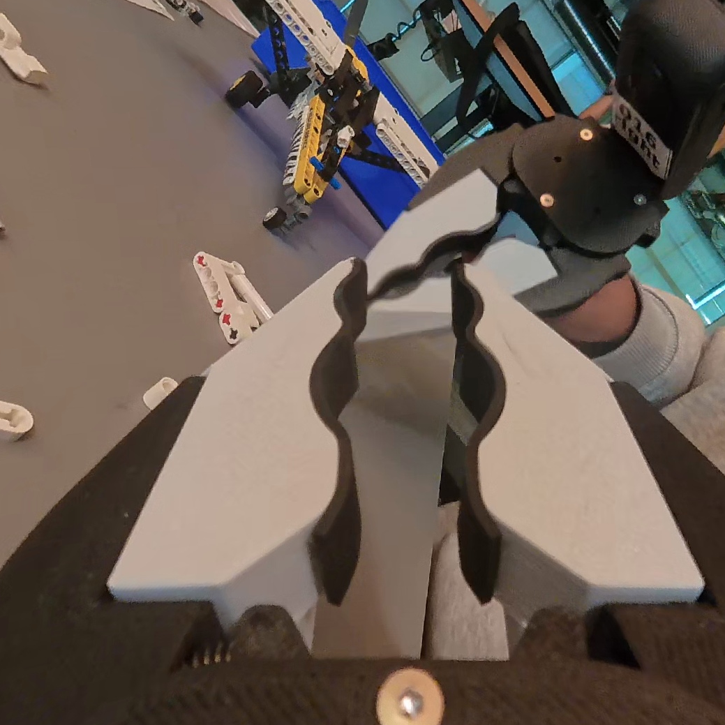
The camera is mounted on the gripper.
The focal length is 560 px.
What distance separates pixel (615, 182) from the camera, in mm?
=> I'd say 236 mm.
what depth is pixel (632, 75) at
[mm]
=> That's 191 mm.
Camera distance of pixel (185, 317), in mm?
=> Maybe 218 mm.
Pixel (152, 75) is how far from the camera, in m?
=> Close to 0.346 m.
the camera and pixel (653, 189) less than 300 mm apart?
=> Yep.
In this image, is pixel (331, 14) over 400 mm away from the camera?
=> Yep.
